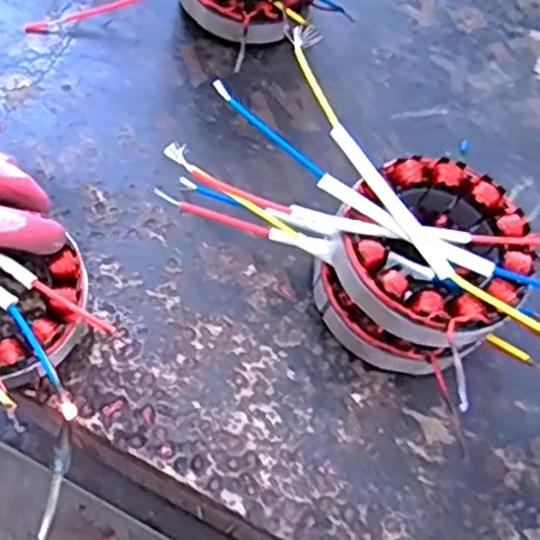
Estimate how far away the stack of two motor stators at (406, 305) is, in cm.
34.5
